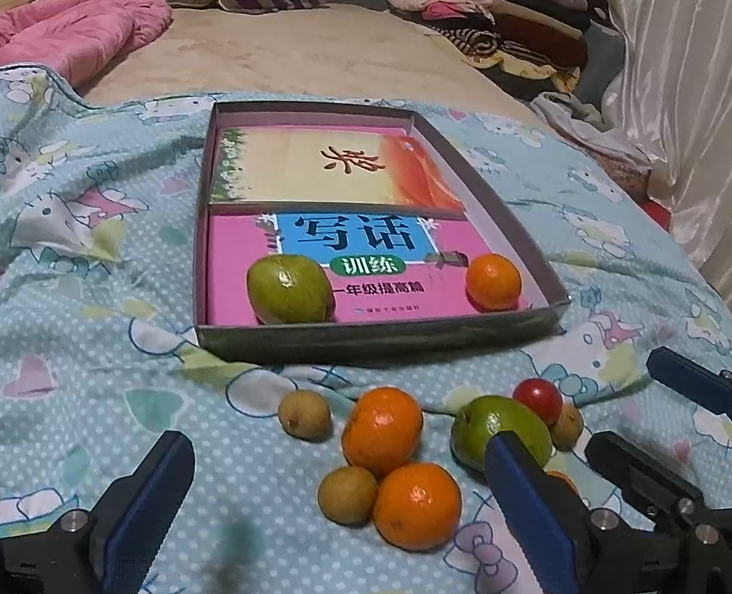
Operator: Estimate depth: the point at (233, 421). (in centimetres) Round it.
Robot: 18 cm
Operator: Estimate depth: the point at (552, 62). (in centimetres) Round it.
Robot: 146 cm
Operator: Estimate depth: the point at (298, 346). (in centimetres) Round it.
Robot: 19 cm
